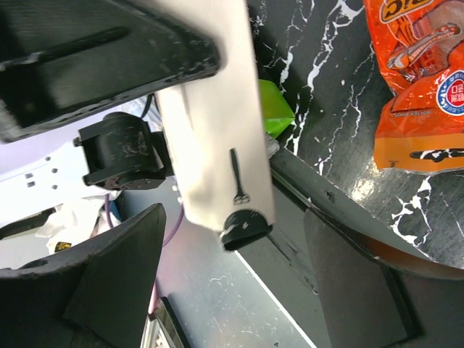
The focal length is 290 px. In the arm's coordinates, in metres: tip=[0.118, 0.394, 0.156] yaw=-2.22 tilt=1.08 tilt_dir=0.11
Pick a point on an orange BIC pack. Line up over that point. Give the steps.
Orange BIC pack: pixel (417, 34)
Going straight down, the gripper lands at: (231, 214)
Gap right in the image ≈ 0.035 m
Gap up in the image ≈ 0.102 m
Image right, in the arm's axes = (cos(yaw), sin(yaw)) = (cos(-2.22), sin(-2.22)) = (-0.605, -0.797)
Image up, in the arm's axes = (-sin(yaw), cos(yaw)) = (0.797, -0.605)
Move = gap right × image right + gap up × image up = 0.035 × (-0.605, -0.797) + 0.102 × (0.797, -0.605) = (0.060, -0.090) m
Target = tip + move = (0.118, 0.394) + (0.060, -0.090) = (0.178, 0.304) m
Length of the move = √(0.060² + (-0.090)²) = 0.108 m
Lined up before the move (within 0.02 m)? 0.108 ≥ 0.02, so no
